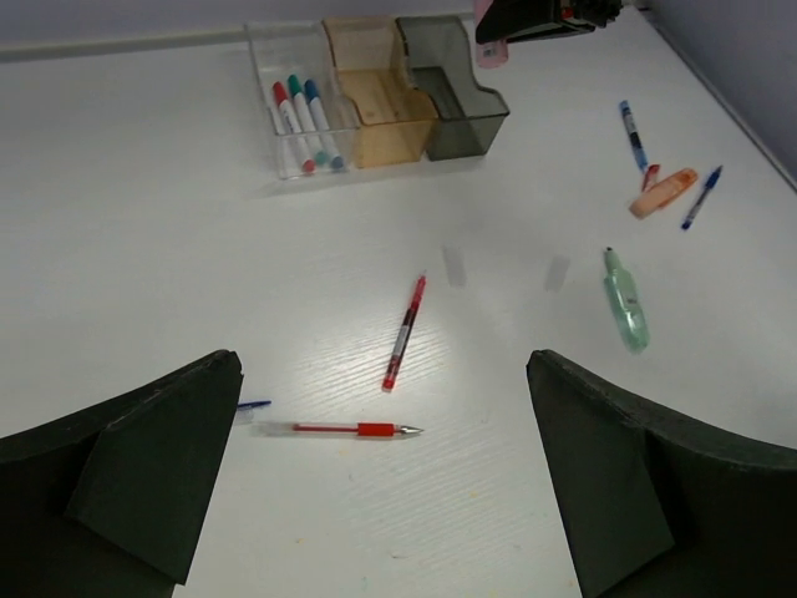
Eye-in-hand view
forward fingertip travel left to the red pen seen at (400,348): 16 centimeters
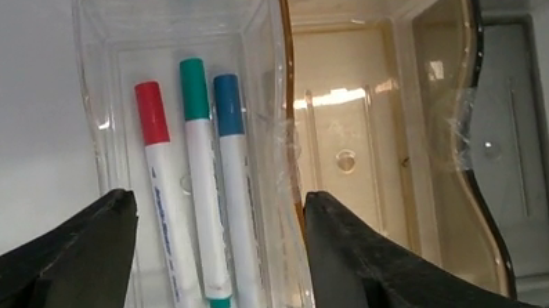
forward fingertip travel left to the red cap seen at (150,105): 9 centimeters
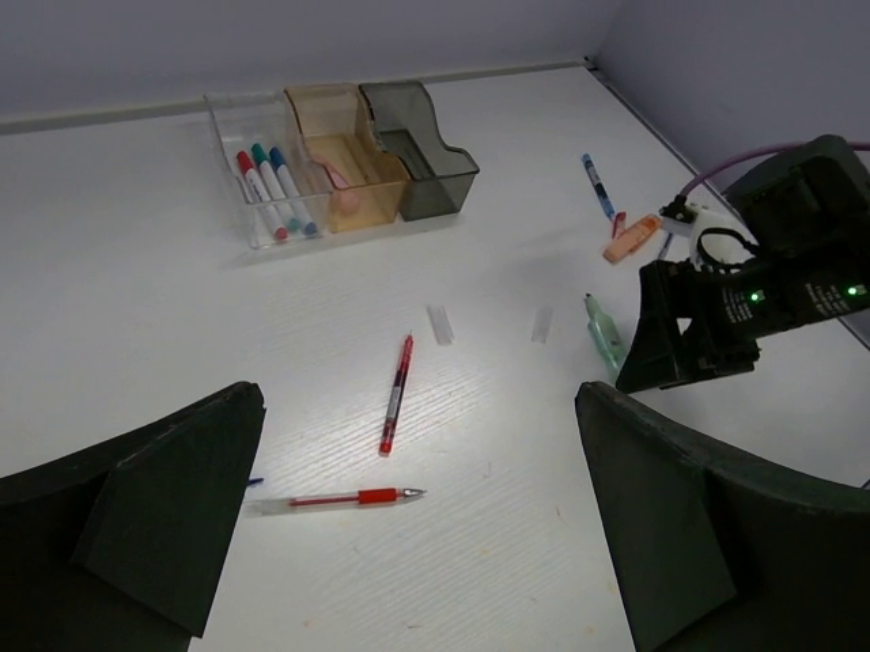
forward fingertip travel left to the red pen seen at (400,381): 18 centimeters
